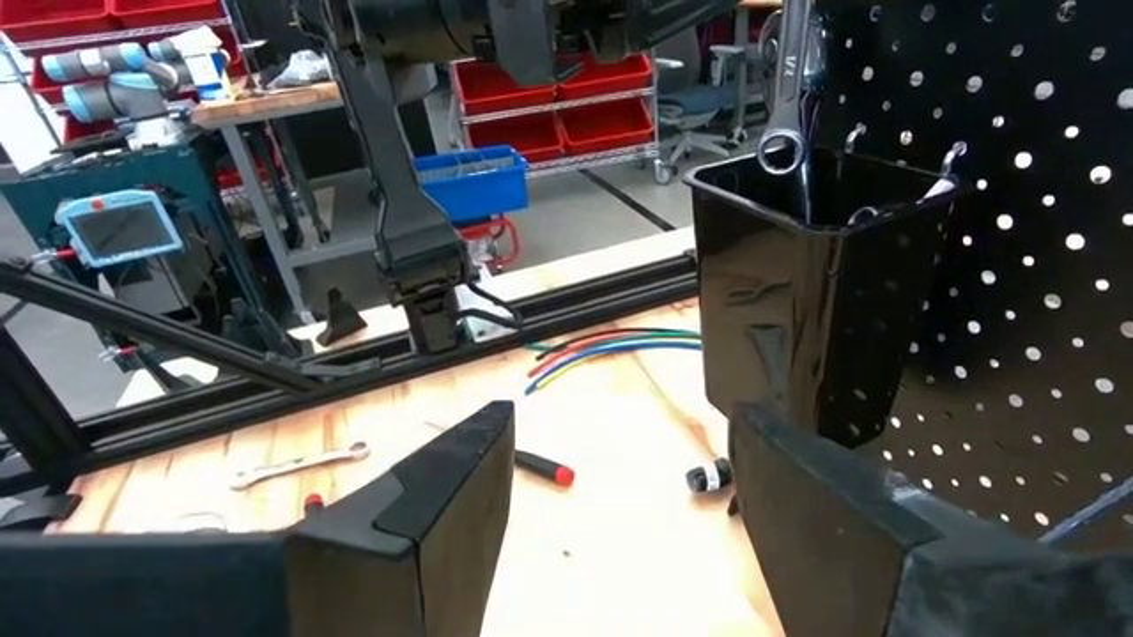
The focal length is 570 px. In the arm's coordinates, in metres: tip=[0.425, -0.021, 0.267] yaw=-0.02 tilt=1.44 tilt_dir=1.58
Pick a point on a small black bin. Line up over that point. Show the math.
Small black bin: at (816, 285)
Where the gripper would land: below the picture
Error right in the picture ≈ 0.079 m
Error up in the picture ≈ 0.114 m
Picture right, in the arm's axes = (cos(yaw), sin(yaw)) = (cos(-0.02), sin(-0.02)) = (1.000, -0.020)
Picture up, in the arm's axes = (-sin(yaw), cos(yaw)) = (0.020, 1.000)
Move = error right × picture right + error up × picture up = 0.079 × (1.000, -0.020) + 0.114 × (0.020, 1.000) = (0.081, 0.112) m
New position = tip + move = (0.425, -0.021) + (0.081, 0.112) = (0.506, 0.091) m
Distance to move = √(0.081² + 0.112²) = 0.138 m
Lined up to begin with (within 0.02 m)? 0.138 ≥ 0.02, so no
